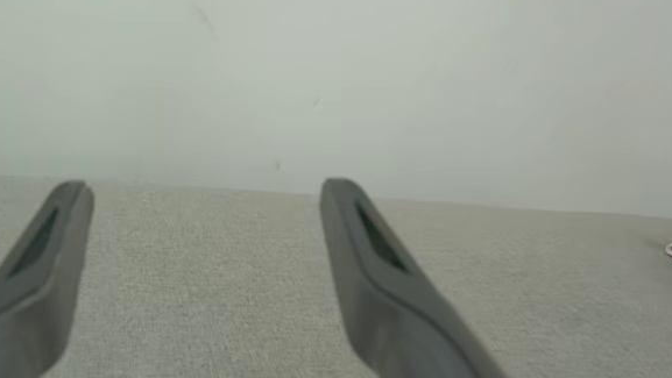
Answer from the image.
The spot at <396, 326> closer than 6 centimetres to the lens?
Nope
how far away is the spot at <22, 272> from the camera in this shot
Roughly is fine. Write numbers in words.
Seven centimetres
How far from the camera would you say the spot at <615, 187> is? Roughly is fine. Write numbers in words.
One hundred centimetres
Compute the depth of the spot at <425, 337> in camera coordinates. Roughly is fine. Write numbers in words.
Eight centimetres
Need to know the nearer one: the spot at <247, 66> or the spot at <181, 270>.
The spot at <181, 270>
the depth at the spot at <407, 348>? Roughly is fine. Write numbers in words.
Eight centimetres
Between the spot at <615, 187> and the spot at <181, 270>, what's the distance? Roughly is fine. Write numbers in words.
Eighty-five centimetres
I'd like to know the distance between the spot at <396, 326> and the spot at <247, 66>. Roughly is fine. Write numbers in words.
Fifty-nine centimetres
